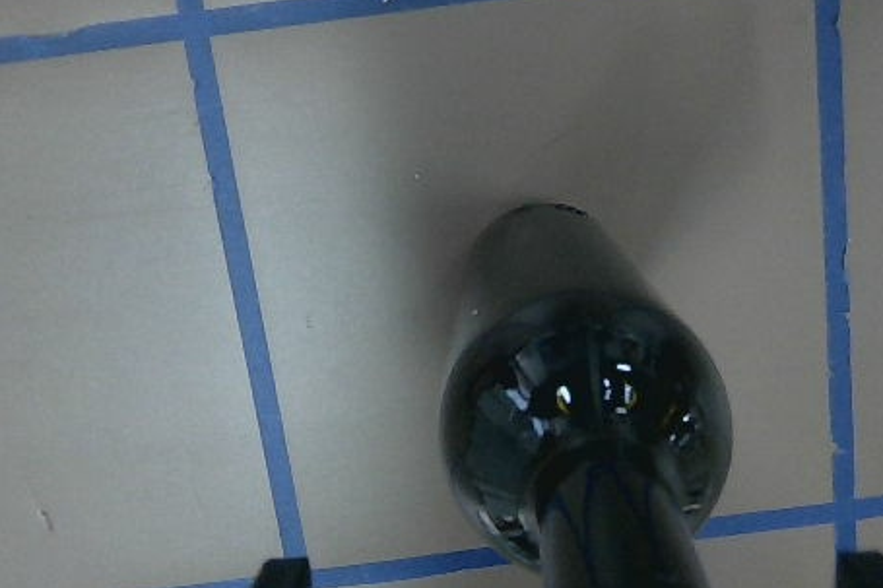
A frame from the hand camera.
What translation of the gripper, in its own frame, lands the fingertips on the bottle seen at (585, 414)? right 0.7 centimetres, then up 1.9 centimetres, then forward 4.0 centimetres
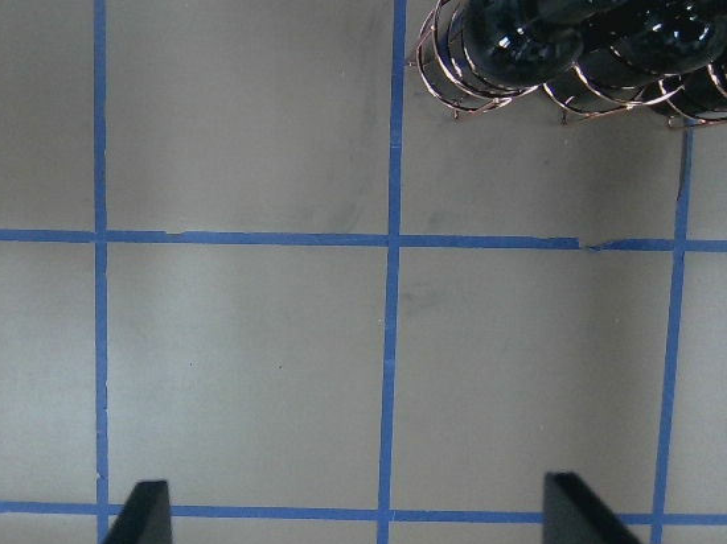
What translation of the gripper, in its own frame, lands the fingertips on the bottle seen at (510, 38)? right 9.6 centimetres, then up 16.3 centimetres, then forward 18.1 centimetres
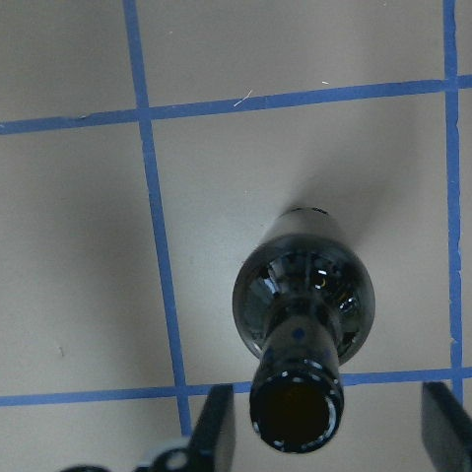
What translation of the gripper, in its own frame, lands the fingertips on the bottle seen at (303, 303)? left 0.8 centimetres, then up 2.7 centimetres, then forward 4.0 centimetres
